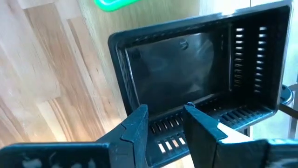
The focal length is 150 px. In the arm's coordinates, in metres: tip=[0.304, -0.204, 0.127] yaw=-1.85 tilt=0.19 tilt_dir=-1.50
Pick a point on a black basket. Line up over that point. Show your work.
Black basket: at (185, 65)
Spot straight below the gripper: (143, 71)
Gap right in the image ≈ 0.070 m
Gap up in the image ≈ 0.007 m
Image right, in the arm's axes = (cos(yaw), sin(yaw)) = (cos(-1.85), sin(-1.85)) = (-0.276, -0.961)
Image up, in the arm's axes = (-sin(yaw), cos(yaw)) = (0.961, -0.276)
Move = gap right × image right + gap up × image up = 0.070 × (-0.276, -0.961) + 0.007 × (0.961, -0.276) = (-0.013, -0.069) m
Target = tip + move = (0.304, -0.204) + (-0.013, -0.069) = (0.291, -0.273) m
Distance to move = √((-0.013)² + (-0.069)²) = 0.070 m
Lined up to begin with (within 0.02 m)? 0.070 ≥ 0.02, so no
